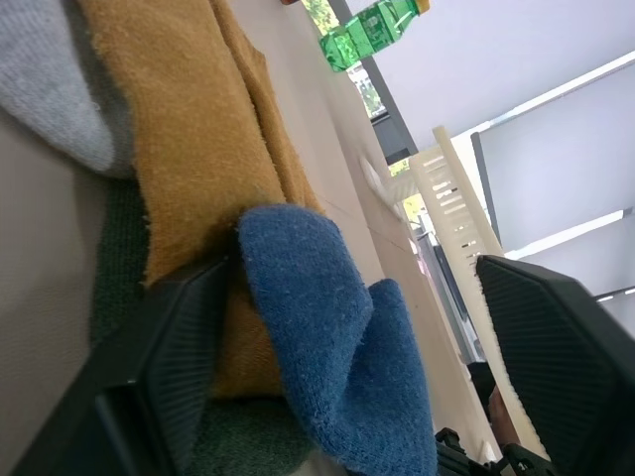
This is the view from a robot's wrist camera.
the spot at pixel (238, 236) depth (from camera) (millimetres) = 95
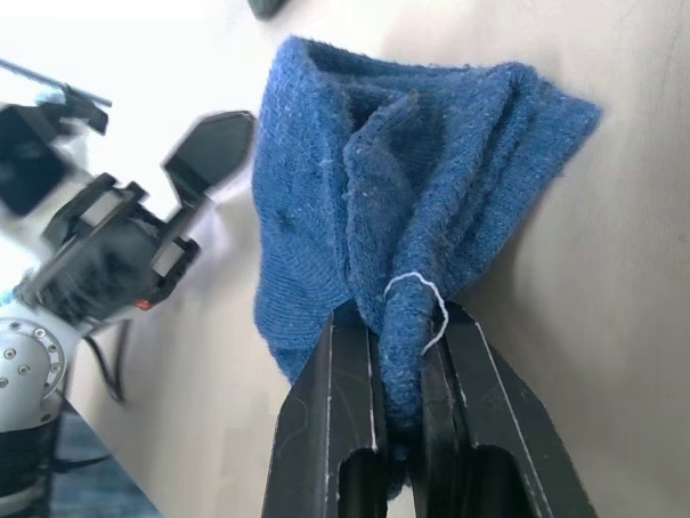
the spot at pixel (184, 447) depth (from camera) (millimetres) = 208
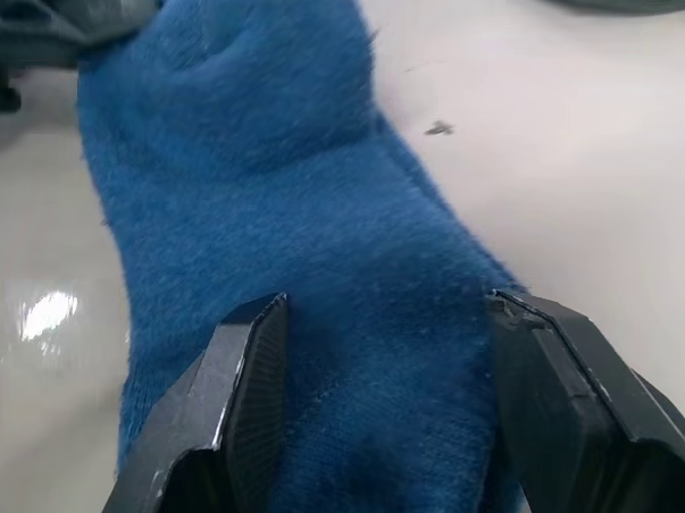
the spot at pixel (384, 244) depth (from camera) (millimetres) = 105
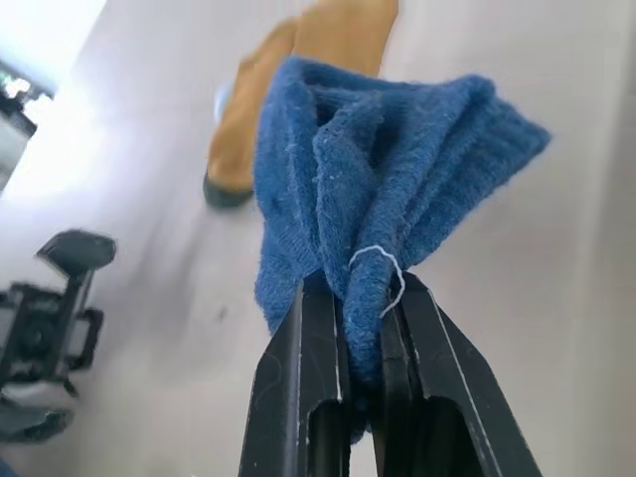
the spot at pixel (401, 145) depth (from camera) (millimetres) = 90
